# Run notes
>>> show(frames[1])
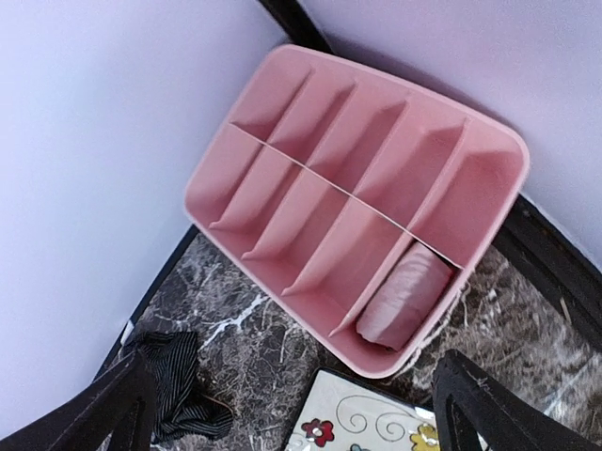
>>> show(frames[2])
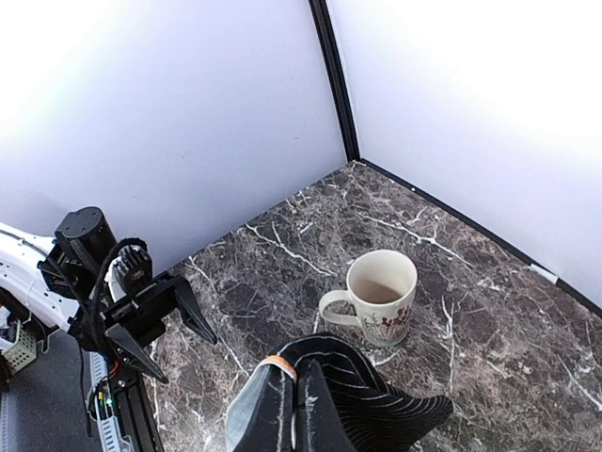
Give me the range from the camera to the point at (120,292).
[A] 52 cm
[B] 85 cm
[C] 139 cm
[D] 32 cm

D

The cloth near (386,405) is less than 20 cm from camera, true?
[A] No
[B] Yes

B

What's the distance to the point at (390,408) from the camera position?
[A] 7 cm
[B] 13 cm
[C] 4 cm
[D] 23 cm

B

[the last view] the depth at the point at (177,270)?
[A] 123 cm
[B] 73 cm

B

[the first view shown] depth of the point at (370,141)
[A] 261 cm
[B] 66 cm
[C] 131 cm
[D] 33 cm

D

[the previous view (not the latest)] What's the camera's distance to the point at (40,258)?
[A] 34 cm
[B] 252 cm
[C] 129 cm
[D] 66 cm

A

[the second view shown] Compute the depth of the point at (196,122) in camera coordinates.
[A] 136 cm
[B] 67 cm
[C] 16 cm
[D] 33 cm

B

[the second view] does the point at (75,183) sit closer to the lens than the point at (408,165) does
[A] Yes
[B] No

A

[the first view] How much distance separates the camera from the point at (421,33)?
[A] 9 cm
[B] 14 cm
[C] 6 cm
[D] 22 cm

D

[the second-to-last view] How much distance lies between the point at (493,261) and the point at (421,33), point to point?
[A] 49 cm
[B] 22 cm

B

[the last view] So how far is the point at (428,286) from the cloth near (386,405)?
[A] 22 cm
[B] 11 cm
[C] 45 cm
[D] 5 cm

C

